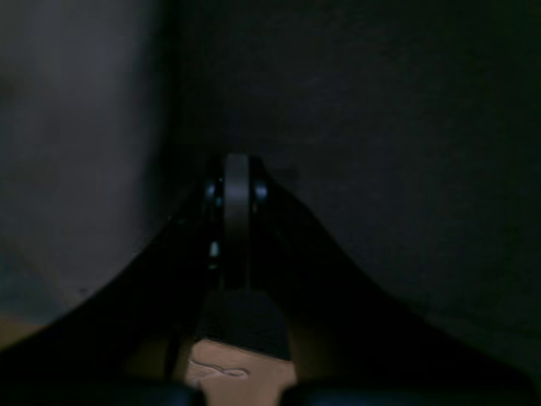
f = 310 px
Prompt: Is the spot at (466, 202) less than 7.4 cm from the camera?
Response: No.

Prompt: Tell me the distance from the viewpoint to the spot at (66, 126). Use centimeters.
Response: 15.2 cm.

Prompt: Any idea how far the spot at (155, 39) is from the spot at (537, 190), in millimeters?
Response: 185 mm.

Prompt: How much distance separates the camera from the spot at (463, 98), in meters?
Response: 0.140 m.

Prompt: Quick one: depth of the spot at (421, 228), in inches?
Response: 6.2 in.

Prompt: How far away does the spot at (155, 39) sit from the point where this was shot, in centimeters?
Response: 13.9 cm.

